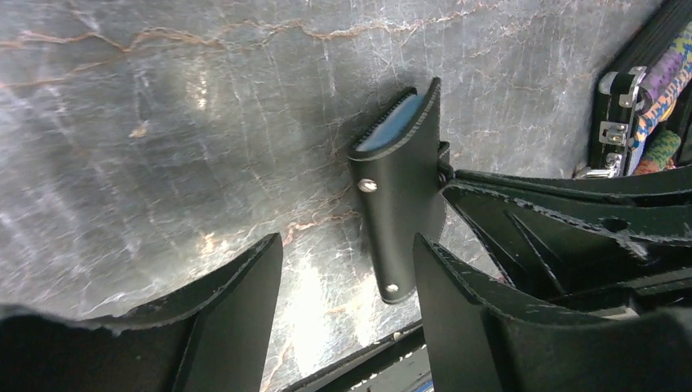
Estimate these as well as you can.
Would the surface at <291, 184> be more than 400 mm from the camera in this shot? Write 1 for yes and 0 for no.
0
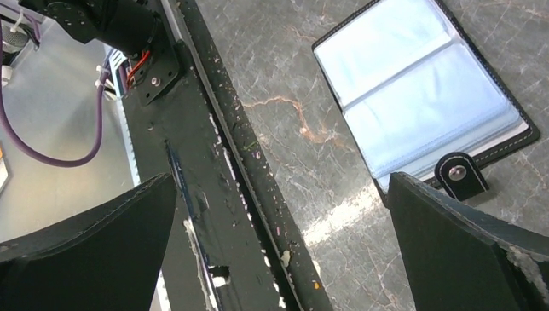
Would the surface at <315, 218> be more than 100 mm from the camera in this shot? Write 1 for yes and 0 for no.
1
